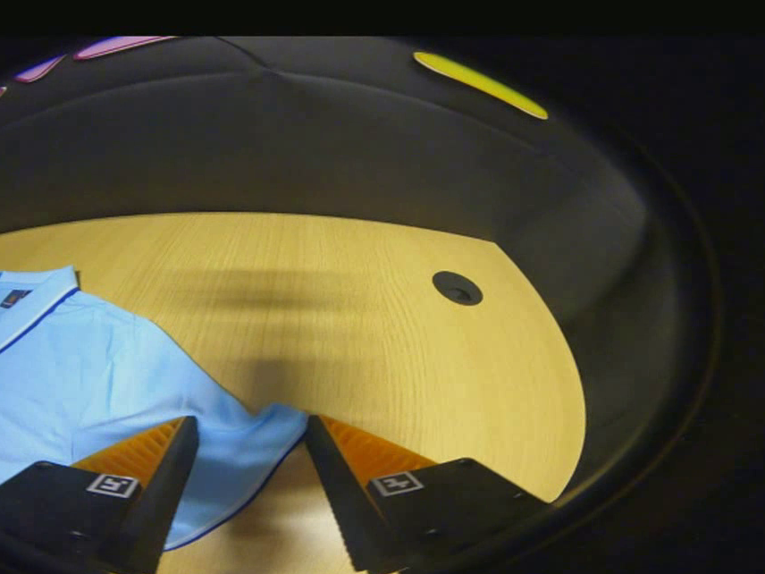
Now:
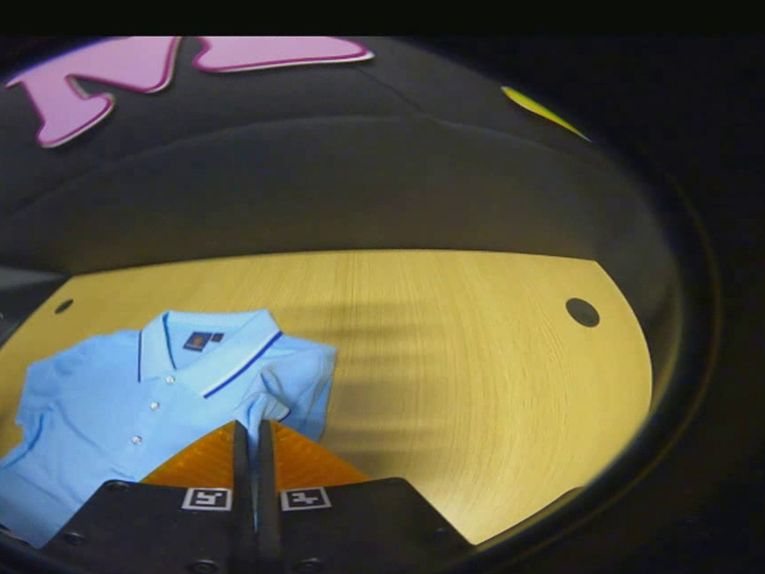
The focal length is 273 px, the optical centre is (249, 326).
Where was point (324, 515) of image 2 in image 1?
on the gripper
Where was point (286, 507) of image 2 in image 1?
on the gripper
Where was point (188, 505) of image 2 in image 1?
on the gripper
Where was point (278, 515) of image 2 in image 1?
on the gripper
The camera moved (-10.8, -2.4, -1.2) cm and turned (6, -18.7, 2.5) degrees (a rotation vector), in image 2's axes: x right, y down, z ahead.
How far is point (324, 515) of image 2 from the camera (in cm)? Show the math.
In image 1: it moves with the camera, so can't triangulate
Depth ≈ 5.5 cm
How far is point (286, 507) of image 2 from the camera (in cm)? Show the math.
In image 1: it moves with the camera, so can't triangulate
Depth ≈ 6.2 cm
